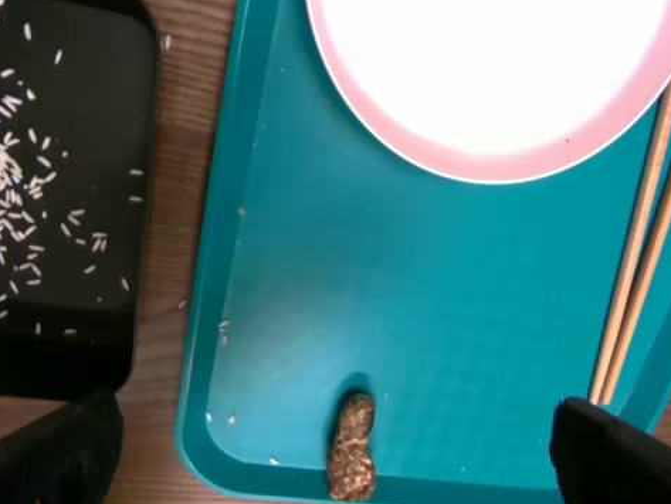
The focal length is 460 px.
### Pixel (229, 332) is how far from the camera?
About 25.8 cm.

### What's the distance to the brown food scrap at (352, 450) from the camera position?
About 26.4 cm.

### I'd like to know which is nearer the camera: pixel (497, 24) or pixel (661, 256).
Pixel (497, 24).

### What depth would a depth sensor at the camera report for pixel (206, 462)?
About 27.1 cm.

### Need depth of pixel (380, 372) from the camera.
About 27.8 cm.

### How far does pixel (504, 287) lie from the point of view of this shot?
About 26.9 cm.

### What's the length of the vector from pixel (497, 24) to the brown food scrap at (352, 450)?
About 23.7 cm.

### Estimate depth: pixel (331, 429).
About 28.7 cm.

